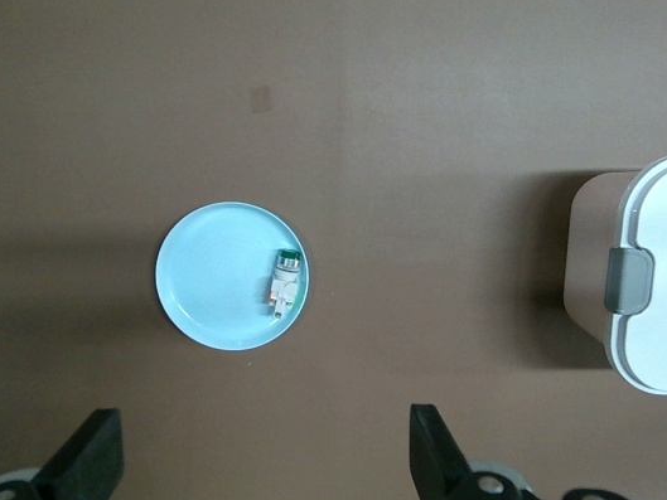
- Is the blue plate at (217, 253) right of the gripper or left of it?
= left
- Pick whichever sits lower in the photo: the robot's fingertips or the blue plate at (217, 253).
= the robot's fingertips
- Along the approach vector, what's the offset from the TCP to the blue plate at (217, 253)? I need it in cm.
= 43.6
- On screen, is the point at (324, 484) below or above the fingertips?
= below
